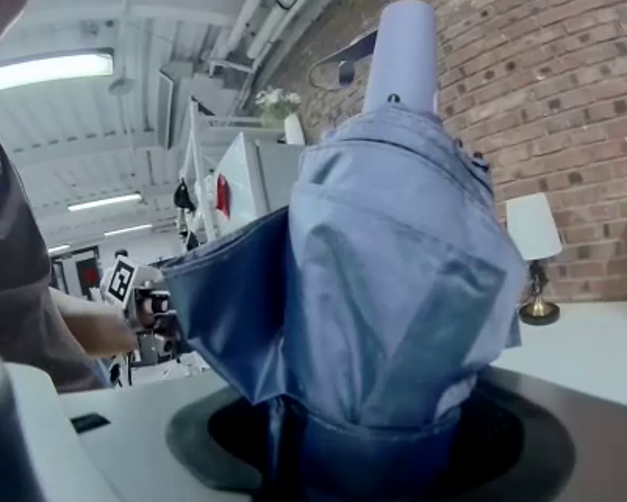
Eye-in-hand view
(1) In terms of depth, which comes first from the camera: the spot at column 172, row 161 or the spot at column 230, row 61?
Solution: the spot at column 230, row 61
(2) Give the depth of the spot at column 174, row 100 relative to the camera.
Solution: ~1.85 m
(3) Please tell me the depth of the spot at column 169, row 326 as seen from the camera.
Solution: ~0.36 m
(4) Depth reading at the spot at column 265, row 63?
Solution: ~1.71 m
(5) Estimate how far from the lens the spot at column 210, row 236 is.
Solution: ~1.14 m
